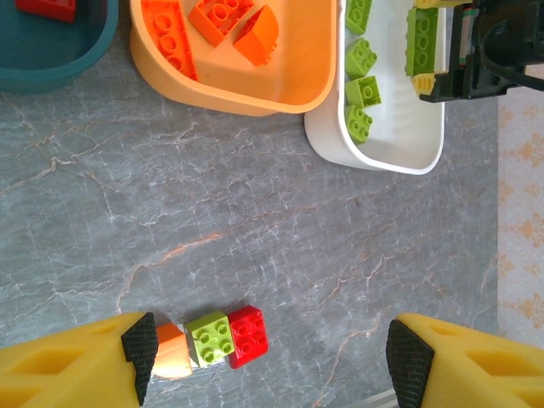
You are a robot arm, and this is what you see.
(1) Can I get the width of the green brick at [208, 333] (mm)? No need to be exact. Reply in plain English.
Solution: The green brick at [208, 333] is approximately 32 mm in width.
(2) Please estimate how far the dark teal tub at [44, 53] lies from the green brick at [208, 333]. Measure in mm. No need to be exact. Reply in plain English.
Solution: In the real scene, the dark teal tub at [44, 53] and the green brick at [208, 333] are separated by 231 mm, point to point.
